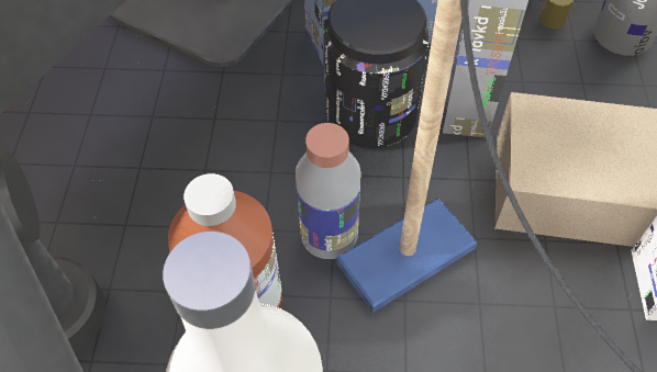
From the viewpoint of this photo, the jar located at (375, 64) is 547 mm away.
Ranking the bottle located at (236, 348) and the point at (500, 316) by depth, the farther comes out as the point at (500, 316).
A string stretched from the jar located at (375, 64) to the bottle located at (236, 348) would measure 330 mm.
The photo places the point at (609, 195) at a depth of 535 mm.
The point at (312, 233) has a depth from the camera of 548 mm.
Relative to the camera, the point at (267, 166) sits at a depth of 630 mm.
The estimated depth of the point at (236, 281) from the camera is 238 mm.
The distance of the point at (236, 281) from the point at (563, 199) is about 370 mm.
